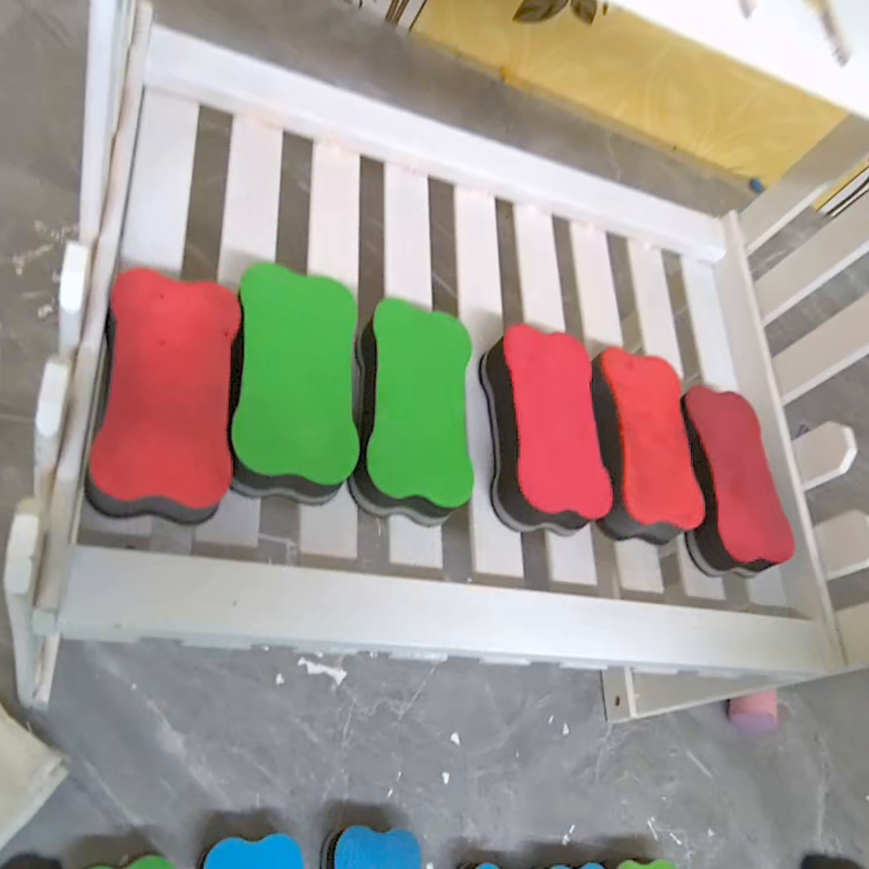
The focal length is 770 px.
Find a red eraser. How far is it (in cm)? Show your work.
Pixel: (163, 463)
Opposite edges: (155, 511), (184, 283)
Size in the image = sqrt((184 - 155)^2 + (511 - 283)^2) = 230 px
Real size: about 6.7 cm
Depth = focal length * real size / size in the image = 770 * 6.7 / 230 = 22.4 cm
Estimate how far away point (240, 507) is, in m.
0.235
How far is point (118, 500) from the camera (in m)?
0.205
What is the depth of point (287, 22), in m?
0.520
